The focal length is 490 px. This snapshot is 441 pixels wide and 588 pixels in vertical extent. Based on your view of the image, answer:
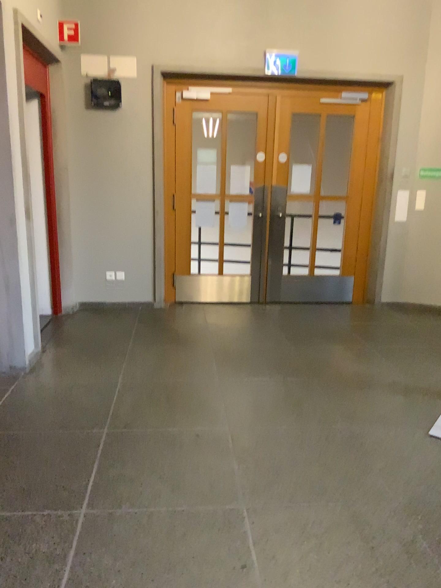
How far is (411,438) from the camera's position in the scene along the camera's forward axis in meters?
2.72

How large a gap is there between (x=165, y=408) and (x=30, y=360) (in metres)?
1.22

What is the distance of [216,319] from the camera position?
193 inches

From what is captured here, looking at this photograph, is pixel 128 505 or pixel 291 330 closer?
pixel 128 505

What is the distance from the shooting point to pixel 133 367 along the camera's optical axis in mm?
3578

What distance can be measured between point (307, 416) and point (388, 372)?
1029 millimetres

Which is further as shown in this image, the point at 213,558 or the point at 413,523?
the point at 413,523

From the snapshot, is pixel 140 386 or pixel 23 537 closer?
pixel 23 537

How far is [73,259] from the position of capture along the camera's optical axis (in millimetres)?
4906

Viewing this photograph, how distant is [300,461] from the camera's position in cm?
247

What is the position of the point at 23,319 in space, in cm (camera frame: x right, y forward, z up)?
(-138, 341, -22)

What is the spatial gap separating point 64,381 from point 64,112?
8.93 feet

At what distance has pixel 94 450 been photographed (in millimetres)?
2512

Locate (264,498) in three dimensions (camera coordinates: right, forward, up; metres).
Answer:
(0.20, 2.19, -0.95)

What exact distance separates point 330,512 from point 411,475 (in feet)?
1.77

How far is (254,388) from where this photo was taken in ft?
10.8

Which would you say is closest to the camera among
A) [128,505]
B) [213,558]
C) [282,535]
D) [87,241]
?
[213,558]

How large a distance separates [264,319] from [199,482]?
279 cm

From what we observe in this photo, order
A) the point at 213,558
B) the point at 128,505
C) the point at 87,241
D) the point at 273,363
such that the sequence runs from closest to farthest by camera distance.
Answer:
1. the point at 213,558
2. the point at 128,505
3. the point at 273,363
4. the point at 87,241

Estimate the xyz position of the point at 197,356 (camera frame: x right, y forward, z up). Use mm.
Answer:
(-174, 3836, -541)

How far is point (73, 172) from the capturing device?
480cm

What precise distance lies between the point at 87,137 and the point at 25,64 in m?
0.85

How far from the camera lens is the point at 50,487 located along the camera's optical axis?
7.25ft
